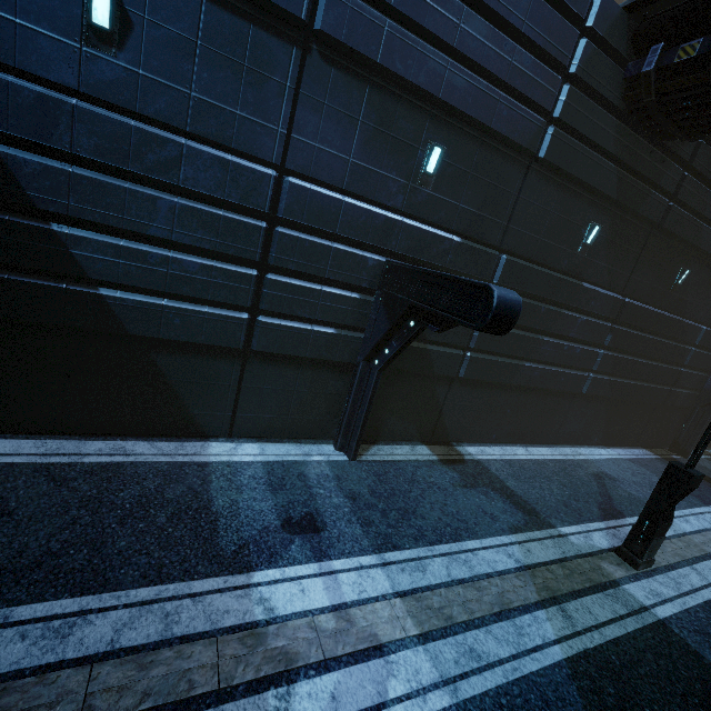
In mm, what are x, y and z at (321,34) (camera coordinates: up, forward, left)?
(5674, 6293, 600)

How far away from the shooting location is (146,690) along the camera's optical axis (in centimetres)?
371

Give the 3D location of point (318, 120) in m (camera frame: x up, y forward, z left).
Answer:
(4.55, 6.88, 0.72)

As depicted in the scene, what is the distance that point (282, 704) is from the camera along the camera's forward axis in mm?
3916

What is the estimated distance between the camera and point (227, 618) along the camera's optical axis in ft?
15.2

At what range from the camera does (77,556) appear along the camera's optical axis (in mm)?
4863

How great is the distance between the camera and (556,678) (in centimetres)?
502

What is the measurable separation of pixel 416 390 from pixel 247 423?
468 centimetres

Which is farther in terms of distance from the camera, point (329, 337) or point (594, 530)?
point (594, 530)

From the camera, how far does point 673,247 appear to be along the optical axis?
41.0 feet

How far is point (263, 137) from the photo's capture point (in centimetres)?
663

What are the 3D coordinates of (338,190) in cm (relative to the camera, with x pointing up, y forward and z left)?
(356, 768, 37)

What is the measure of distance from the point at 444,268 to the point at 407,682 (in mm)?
7890

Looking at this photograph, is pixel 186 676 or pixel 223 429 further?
pixel 223 429

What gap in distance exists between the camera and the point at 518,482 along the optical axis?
1020 cm

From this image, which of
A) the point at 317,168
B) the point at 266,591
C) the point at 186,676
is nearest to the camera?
the point at 186,676

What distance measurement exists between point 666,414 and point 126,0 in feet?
74.5

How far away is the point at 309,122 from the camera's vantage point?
684 centimetres

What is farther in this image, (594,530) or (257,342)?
(594,530)

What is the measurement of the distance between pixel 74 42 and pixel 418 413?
402 inches

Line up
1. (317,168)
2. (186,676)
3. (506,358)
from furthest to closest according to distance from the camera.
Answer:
(506,358) → (317,168) → (186,676)

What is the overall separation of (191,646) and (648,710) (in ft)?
20.4

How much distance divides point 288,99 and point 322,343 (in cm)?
481
